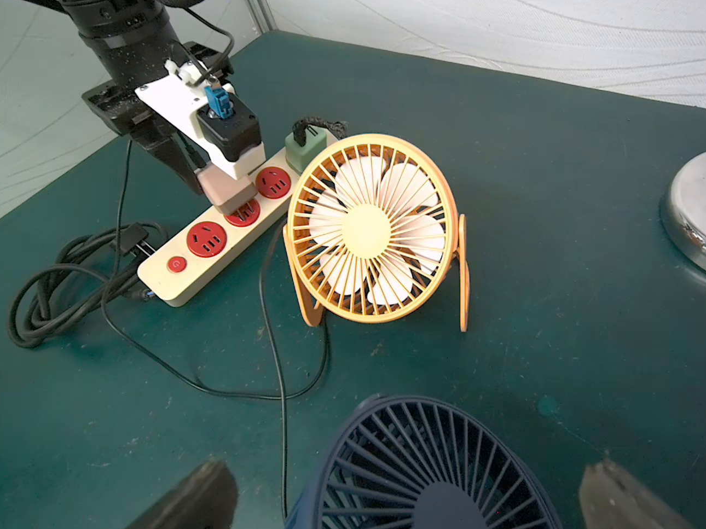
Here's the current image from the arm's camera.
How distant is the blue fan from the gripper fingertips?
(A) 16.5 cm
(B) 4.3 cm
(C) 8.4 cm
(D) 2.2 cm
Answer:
(C)
